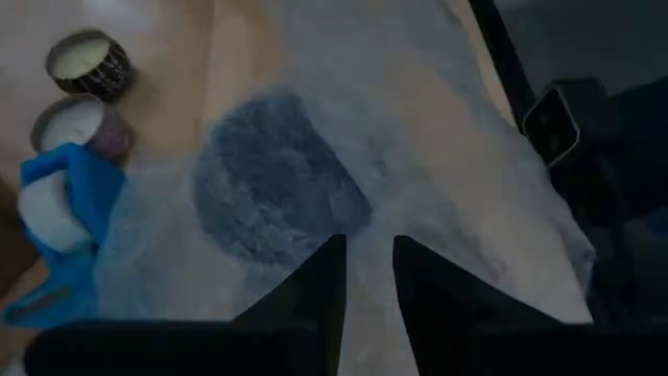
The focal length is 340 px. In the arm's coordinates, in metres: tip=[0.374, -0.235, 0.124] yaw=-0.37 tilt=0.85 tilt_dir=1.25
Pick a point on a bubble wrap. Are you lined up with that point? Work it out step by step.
Bubble wrap: at (439, 179)
Where the gripper would land if lowered vertically: (365, 310)
Error right in the picture: about 0.056 m
Error up in the picture: about 0.087 m
Picture right, in the arm's axes = (cos(yaw), sin(yaw)) = (cos(-0.37), sin(-0.37)) = (0.932, -0.362)
Picture up, in the arm's axes = (-sin(yaw), cos(yaw)) = (0.362, 0.932)
Move = error right * picture right + error up * picture up = 0.056 * (0.932, -0.362) + 0.087 * (0.362, 0.932) = (0.084, 0.061) m
Target = tip + move = (0.374, -0.235) + (0.084, 0.061) = (0.458, -0.174) m
Distance to move = sqrt(0.084^2 + 0.061^2) = 0.104 m
Lined up (within 0.02 m)? 0.104 >= 0.02, so no
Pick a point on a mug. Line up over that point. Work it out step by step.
Mug: at (108, 134)
Where the gripper would land if lowered vertically: (365, 310)
Error right in the picture: about -0.195 m
Error up in the picture: about 0.128 m
Picture right, in the arm's axes = (cos(yaw), sin(yaw)) = (cos(-0.37), sin(-0.37)) = (0.932, -0.362)
Picture up, in the arm's axes = (-sin(yaw), cos(yaw)) = (0.362, 0.932)
Move = error right * picture right + error up * picture up = -0.195 * (0.932, -0.362) + 0.128 * (0.362, 0.932) = (-0.135, 0.190) m
Target = tip + move = (0.374, -0.235) + (-0.135, 0.190) = (0.239, -0.045) m
Distance to move = sqrt((-0.135)^2 + 0.190^2) = 0.233 m
Already lined up (within 0.02 m)? 0.233 >= 0.02, so no
